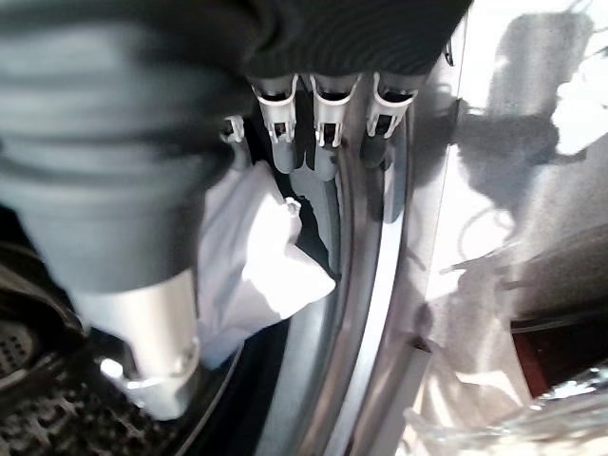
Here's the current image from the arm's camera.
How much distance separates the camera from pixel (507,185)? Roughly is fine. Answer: 380 mm
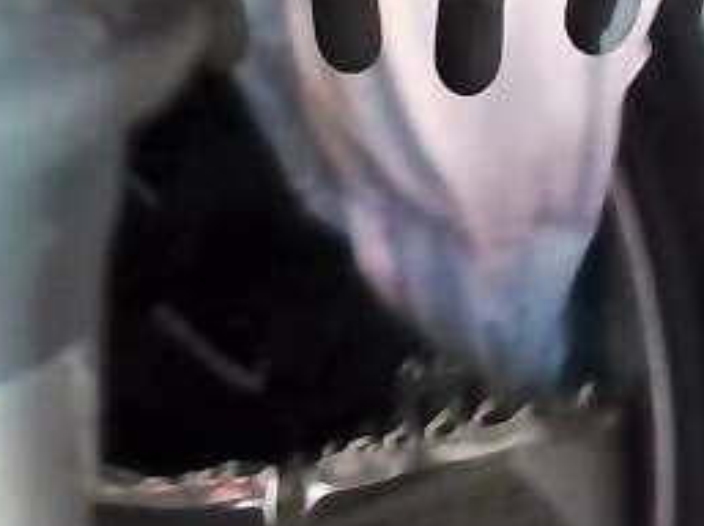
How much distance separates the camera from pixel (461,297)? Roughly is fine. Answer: 282 mm
